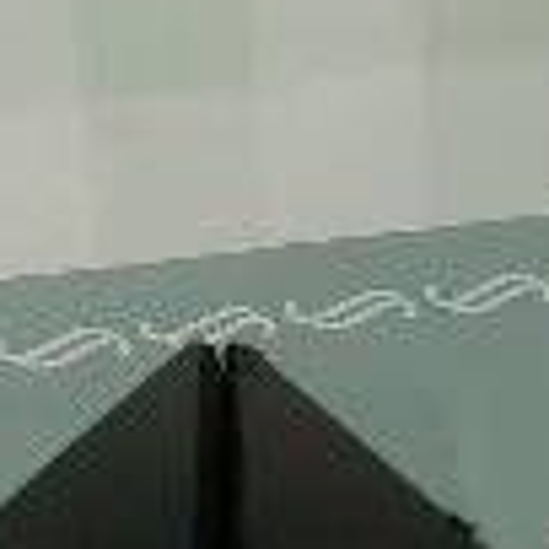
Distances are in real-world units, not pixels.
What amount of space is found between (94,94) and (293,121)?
0.047 metres

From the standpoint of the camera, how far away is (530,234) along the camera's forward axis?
1.062 feet

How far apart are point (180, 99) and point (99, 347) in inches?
2.51

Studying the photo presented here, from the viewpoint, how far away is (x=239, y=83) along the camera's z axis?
29.9cm

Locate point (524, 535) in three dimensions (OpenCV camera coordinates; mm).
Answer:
(66, 69, 351)

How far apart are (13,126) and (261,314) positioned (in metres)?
0.076

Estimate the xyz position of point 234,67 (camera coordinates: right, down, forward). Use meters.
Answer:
(-0.009, -0.048, 0.297)

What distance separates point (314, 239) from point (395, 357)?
0.038 meters

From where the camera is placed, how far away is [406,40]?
0.302m

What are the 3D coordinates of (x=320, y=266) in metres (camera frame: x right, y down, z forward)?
(0.011, -0.002, 0.318)

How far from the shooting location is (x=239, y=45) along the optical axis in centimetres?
29.6

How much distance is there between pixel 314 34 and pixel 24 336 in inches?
3.92

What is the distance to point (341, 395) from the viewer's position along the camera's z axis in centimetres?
32.9

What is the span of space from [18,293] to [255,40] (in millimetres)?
82

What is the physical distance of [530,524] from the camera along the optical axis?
35.0cm

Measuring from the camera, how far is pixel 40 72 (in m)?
0.291

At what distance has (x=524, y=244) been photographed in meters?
0.325

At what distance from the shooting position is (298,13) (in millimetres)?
296
